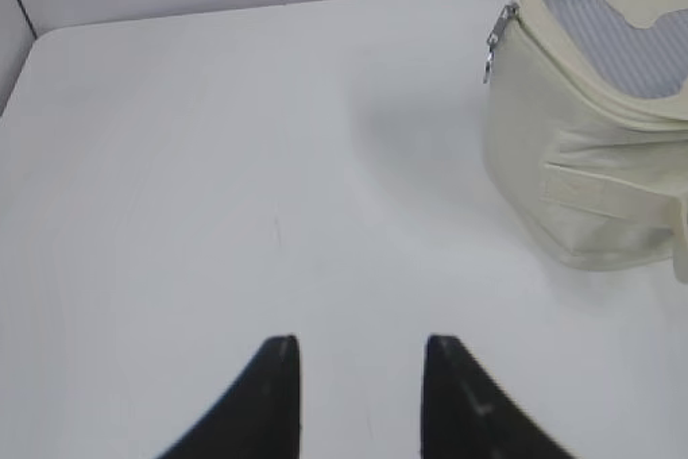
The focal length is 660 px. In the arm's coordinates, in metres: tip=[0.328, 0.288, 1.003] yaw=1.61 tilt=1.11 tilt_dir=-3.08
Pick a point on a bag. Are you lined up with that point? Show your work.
Bag: pixel (614, 189)
Where the gripper would land if lowered vertically: below the image
Gap right in the image ≈ 0.143 m
Gap up in the image ≈ 0.214 m
Image right, in the arm's axes = (cos(yaw), sin(yaw)) = (cos(1.61), sin(1.61)) = (-0.039, 0.999)
Image up, in the arm's axes = (-sin(yaw), cos(yaw)) = (-0.999, -0.039)
Move = gap right × image right + gap up × image up = 0.143 × (-0.039, 0.999) + 0.214 × (-0.999, -0.039) = (-0.219, 0.135) m
New position = tip + move = (0.328, 0.288) + (-0.219, 0.135) = (0.109, 0.423) m
Length of the move = √((-0.219)² + 0.135²) = 0.257 m
Lined up (within 0.02 m)? 0.257 ≥ 0.02, so no
